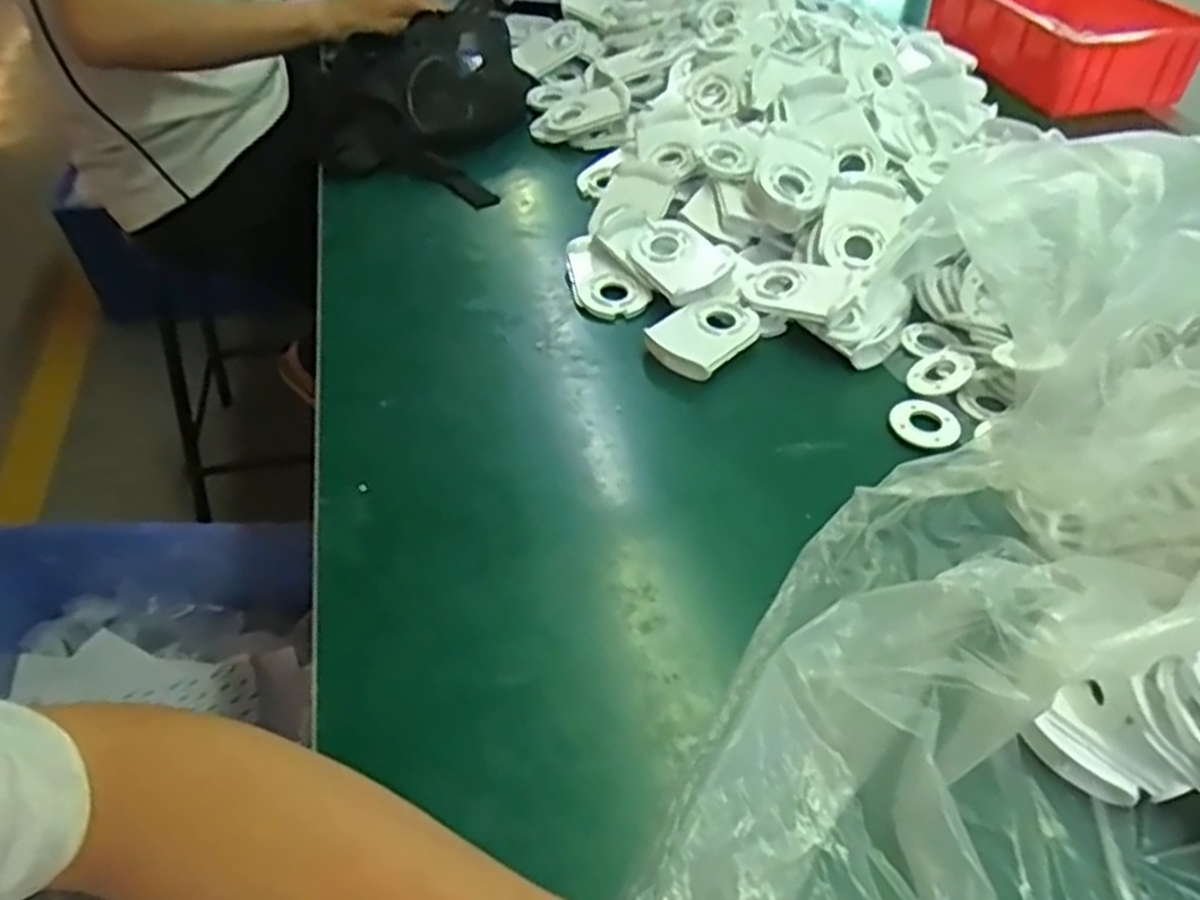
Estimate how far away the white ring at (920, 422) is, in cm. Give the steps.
Endpoints: (889, 412), (960, 438)
Physical size ~ 4.9 cm
Apparent size = sqrt((960 - 889)**2 + (438 - 412)**2) = 76 px
Focal length ~ 840 px
Depth = focal length * physical size / apparent size = 840 * 4.9 / 76 = 54.2 cm
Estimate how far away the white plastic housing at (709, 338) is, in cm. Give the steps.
Endpoints: (662, 365), (741, 303)
Physical size ~ 7.0 cm
Apparent size = sqrt((741 - 662)**2 + (365 - 303)**2) = 100 px
Depth = focal length * physical size / apparent size = 840 * 7.0 / 100 = 58.8 cm
